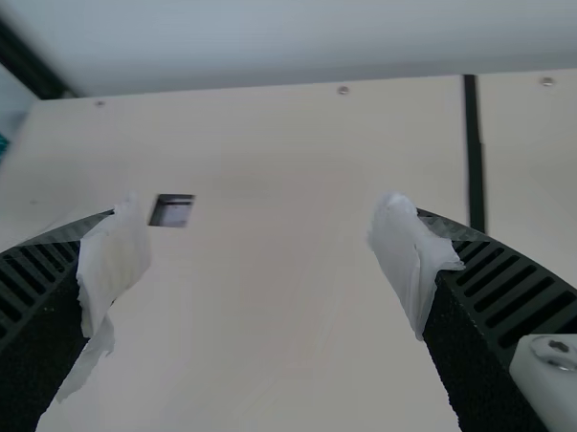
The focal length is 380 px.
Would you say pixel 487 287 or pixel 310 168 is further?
pixel 310 168

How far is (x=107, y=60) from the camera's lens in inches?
26.58

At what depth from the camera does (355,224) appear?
0.45m

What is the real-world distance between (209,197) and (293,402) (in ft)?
0.93

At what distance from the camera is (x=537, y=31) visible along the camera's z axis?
0.49 m

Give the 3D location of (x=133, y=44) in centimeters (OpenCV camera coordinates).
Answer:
(-26.2, -29.0, 63.0)

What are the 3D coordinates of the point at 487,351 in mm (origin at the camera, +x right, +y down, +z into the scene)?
(36, 24, 67)

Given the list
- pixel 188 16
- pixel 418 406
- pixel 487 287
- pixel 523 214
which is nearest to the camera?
pixel 487 287

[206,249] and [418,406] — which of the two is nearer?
[418,406]

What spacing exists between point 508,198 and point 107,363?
0.51m

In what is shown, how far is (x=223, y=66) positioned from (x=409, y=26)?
0.991 feet

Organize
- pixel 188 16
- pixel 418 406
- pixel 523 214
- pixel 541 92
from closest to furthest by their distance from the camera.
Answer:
1. pixel 418 406
2. pixel 523 214
3. pixel 541 92
4. pixel 188 16

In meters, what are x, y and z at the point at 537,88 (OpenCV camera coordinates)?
(0.311, -0.160, 0.470)

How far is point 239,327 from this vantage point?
16.98 inches

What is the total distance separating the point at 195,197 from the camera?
0.53 metres

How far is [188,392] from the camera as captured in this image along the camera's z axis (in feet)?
1.35

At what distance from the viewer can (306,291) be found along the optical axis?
1.410ft

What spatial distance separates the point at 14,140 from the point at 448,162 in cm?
75.2

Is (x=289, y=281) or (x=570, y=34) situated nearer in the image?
(x=289, y=281)

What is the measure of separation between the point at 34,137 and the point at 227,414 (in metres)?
0.61

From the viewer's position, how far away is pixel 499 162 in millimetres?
440

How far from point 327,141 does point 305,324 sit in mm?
244

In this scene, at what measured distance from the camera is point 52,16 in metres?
0.61
